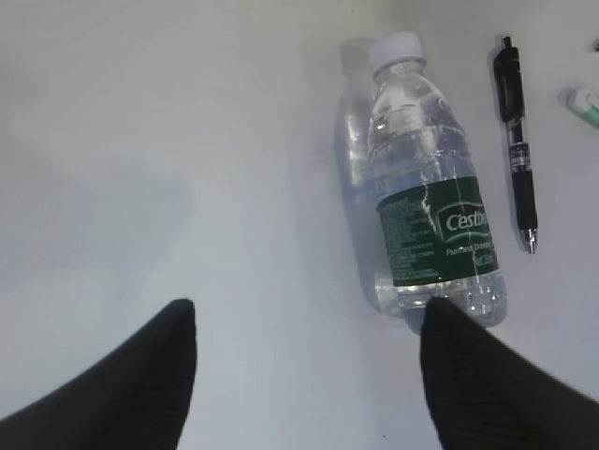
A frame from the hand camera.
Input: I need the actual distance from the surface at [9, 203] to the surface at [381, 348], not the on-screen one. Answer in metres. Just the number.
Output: 0.256
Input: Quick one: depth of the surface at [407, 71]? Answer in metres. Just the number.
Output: 0.277
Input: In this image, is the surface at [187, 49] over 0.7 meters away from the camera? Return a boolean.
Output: False
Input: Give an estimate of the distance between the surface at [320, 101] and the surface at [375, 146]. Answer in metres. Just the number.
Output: 0.056
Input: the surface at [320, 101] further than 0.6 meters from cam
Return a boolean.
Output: False
